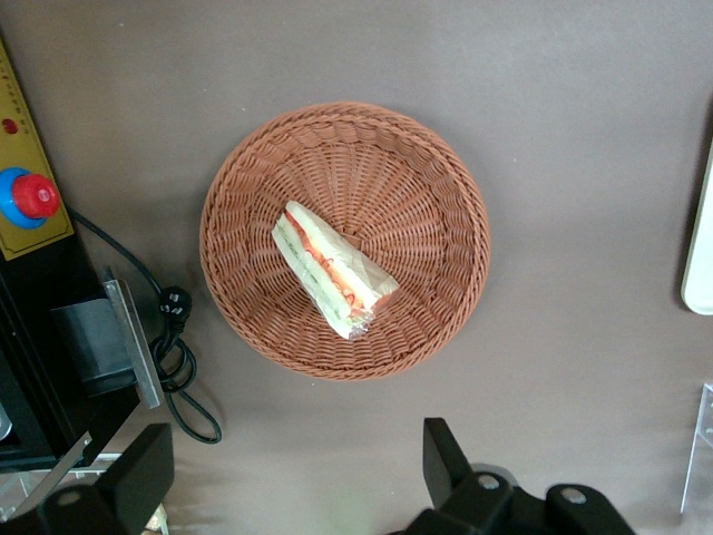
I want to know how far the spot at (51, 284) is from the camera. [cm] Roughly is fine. 44
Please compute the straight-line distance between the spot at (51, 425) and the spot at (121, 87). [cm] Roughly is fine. 34
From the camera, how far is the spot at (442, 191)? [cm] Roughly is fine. 44
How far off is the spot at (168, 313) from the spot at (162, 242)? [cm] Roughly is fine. 8
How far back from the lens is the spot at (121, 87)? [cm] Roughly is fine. 44
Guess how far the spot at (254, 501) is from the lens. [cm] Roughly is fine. 62
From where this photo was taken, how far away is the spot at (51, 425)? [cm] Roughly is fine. 41
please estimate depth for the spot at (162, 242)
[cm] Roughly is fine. 49
